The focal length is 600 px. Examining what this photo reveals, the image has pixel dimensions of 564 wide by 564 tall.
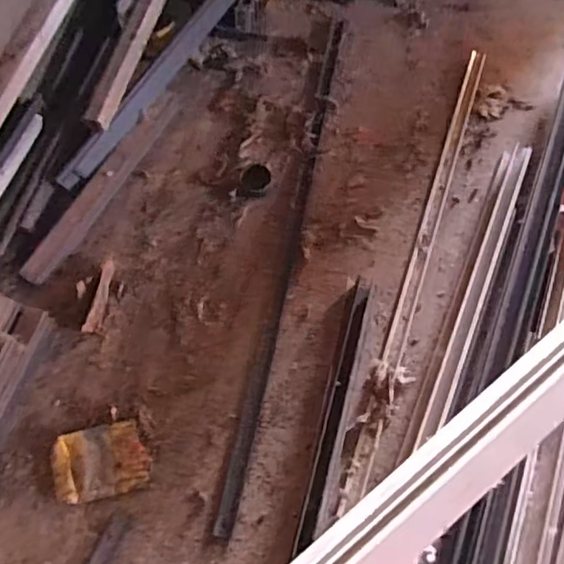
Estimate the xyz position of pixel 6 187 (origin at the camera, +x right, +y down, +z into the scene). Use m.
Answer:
(-0.319, -0.110, 0.696)

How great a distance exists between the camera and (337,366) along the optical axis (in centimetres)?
62.1

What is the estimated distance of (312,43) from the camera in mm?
847

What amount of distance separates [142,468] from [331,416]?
0.193 meters

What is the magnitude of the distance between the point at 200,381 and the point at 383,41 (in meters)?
0.547

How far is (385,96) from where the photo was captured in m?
0.808

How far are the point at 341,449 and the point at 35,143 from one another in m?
0.510

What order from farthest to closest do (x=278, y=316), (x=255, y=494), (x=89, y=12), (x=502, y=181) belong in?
(x=89, y=12) → (x=502, y=181) → (x=278, y=316) → (x=255, y=494)

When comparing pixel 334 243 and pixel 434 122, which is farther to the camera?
pixel 434 122

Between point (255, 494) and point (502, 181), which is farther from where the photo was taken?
point (502, 181)

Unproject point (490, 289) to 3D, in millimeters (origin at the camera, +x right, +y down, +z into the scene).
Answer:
(230, 9, 661)

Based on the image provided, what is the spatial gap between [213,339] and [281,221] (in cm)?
16.7

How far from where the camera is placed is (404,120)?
0.790 m

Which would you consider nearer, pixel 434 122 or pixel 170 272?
pixel 170 272

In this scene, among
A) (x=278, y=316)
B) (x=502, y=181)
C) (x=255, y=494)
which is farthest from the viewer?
(x=502, y=181)

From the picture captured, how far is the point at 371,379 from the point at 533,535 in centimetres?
20.4

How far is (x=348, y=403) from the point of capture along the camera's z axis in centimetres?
61.0

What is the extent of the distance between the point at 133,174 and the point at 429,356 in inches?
16.15

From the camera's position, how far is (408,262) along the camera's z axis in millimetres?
695

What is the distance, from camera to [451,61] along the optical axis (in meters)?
0.842

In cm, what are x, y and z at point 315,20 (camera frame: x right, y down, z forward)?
(4.8, -37.5, 86.3)

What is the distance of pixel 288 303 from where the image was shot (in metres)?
0.670

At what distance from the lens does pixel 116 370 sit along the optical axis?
0.645m
